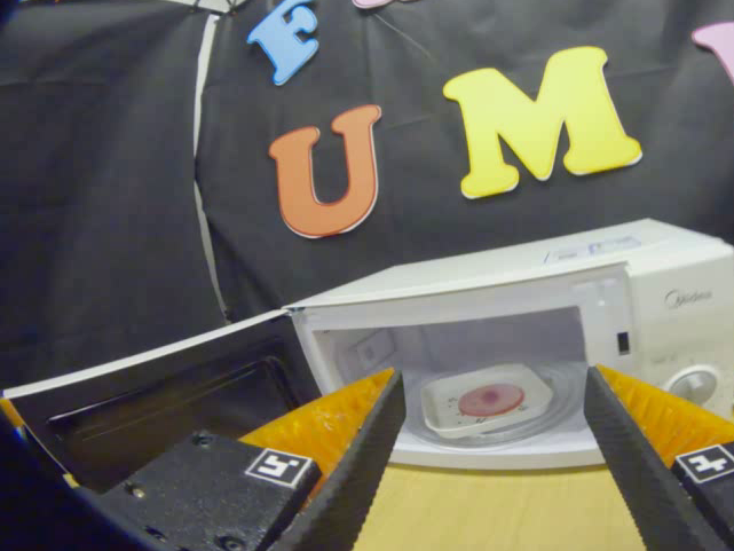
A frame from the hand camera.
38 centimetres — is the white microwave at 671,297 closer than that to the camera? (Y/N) Y
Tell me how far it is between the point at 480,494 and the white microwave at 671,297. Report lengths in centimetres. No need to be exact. The distance is about 30 centimetres.
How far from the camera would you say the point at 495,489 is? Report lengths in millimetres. I'd estimate 319 millimetres.
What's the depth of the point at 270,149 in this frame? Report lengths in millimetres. About 940 millimetres from the camera.
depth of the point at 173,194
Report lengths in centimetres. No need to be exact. That's 99 centimetres.
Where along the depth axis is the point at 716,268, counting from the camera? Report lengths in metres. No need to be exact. The point at 716,268 sits about 0.17 metres away.
